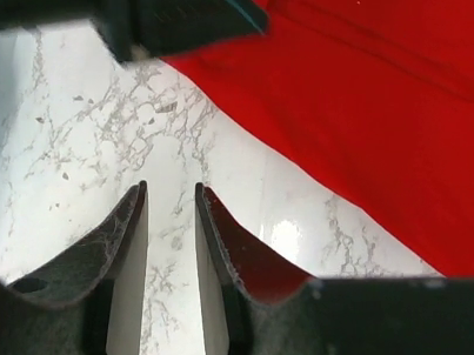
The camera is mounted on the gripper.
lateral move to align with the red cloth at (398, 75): 17.7 centimeters right.
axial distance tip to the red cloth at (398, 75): 18.4 centimeters.
